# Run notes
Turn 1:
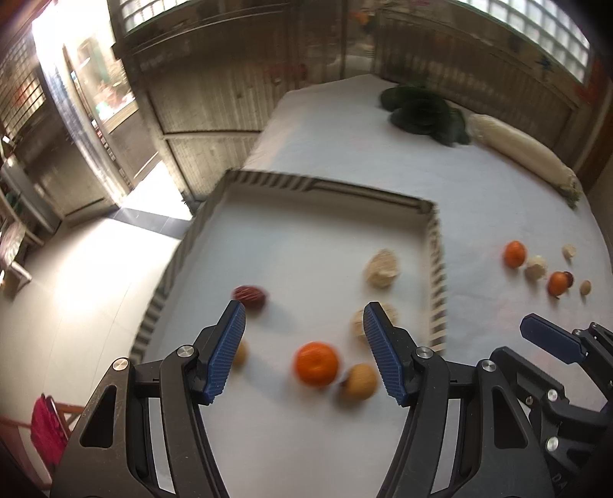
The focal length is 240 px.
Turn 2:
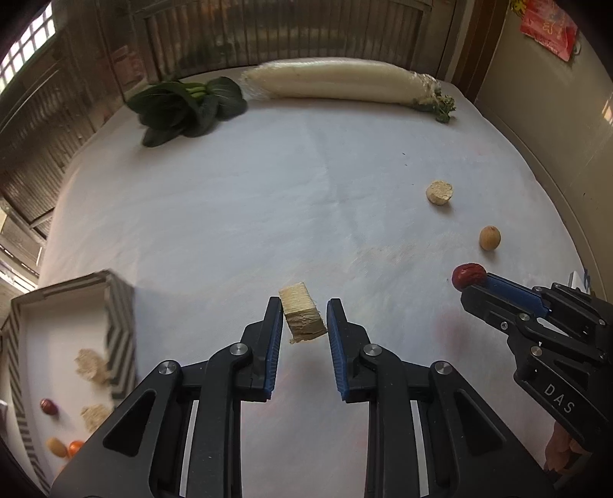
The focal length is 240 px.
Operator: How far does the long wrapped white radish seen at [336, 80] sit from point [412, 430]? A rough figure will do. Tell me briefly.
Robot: Just about 0.37 m.
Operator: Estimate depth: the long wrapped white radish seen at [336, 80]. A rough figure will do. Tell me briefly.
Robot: About 0.27 m from the camera.
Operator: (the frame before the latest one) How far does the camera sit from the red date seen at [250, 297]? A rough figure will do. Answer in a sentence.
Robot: The red date seen at [250, 297] sits about 0.18 m away.
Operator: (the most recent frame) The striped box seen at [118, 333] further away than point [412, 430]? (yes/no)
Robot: yes
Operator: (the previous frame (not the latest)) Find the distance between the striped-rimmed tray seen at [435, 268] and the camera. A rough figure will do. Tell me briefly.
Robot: Around 0.18 m.
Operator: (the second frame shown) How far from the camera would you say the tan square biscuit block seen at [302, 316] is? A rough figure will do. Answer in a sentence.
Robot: The depth is 0.11 m.
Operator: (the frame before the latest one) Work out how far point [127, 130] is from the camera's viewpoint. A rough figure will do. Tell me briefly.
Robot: Roughly 1.24 m.
